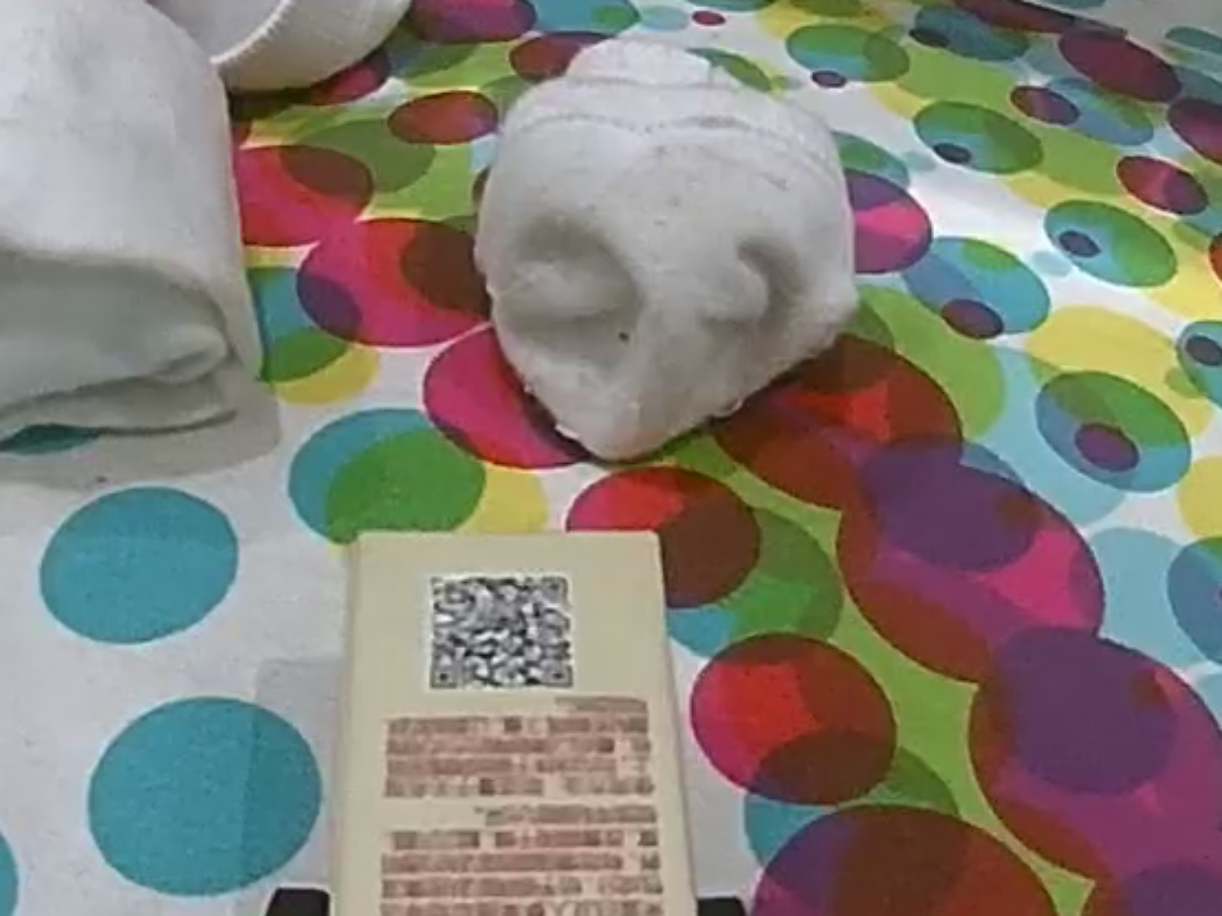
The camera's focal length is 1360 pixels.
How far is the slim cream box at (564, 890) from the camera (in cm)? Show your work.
Physical span ≈ 2.9 cm
Edges: (329, 890), (696, 890)
Span in the image = 696 - 329 = 367 px
Depth = focal length × physical span / span in the image = 1360 × 2.9 / 367 = 10.7 cm
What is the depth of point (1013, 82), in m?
0.244
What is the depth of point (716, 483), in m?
0.172
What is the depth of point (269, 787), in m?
0.142
